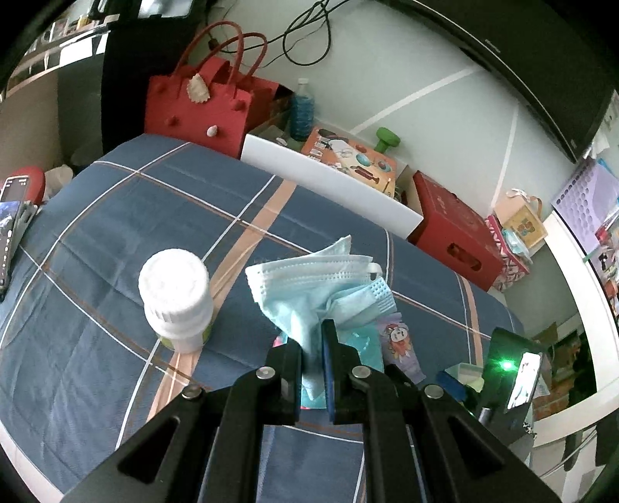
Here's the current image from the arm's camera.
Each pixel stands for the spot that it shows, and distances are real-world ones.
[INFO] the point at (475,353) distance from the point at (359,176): 432 mm
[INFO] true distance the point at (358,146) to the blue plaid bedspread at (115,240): 552 mm
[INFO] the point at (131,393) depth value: 149 mm
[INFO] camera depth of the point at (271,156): 432 mm
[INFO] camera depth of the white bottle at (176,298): 132 mm
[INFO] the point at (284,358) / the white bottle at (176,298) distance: 87 mm
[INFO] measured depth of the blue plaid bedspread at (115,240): 221 mm
